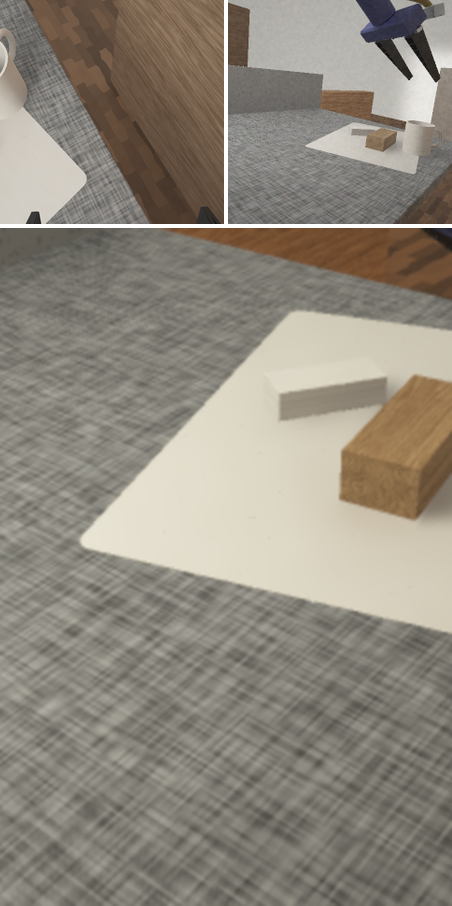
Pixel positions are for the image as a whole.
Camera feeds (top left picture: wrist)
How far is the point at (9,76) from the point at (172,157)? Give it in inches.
31.1in

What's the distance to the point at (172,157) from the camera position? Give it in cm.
96.2cm

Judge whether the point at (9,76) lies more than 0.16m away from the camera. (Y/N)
Y

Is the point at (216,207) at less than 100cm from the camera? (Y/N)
Y

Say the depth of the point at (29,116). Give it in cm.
36.1cm

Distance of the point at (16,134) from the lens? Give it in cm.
34.9cm

